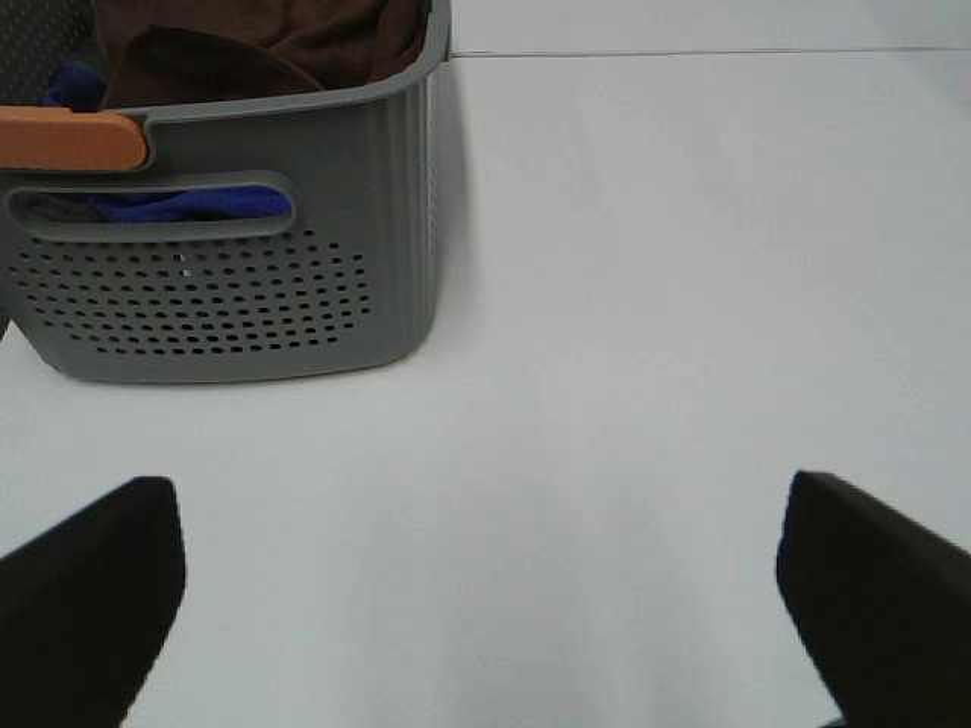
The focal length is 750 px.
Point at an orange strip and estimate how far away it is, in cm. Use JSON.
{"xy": [69, 140], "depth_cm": 29.2}
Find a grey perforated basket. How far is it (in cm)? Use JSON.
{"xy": [305, 290], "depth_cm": 38.6}
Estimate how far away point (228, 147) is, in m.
0.31
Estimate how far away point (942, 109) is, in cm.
65.6
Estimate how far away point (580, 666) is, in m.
0.34
